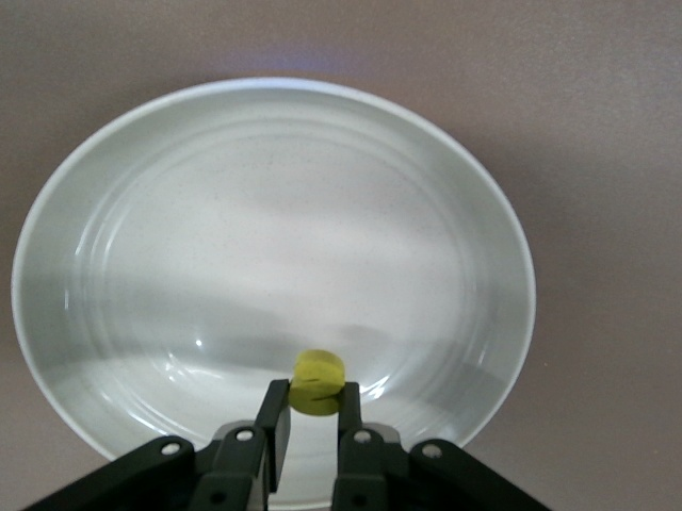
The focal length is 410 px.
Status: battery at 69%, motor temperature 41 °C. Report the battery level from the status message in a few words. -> 69%
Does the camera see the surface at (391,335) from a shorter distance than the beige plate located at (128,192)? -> no
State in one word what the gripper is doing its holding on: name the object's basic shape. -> Cylinder
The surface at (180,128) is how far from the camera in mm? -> 135 mm
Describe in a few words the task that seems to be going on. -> Moving a small object over a dish
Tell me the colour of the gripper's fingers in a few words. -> Black
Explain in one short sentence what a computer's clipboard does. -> It temporarily stores copied or cut data so it can be pasted elsewhere.
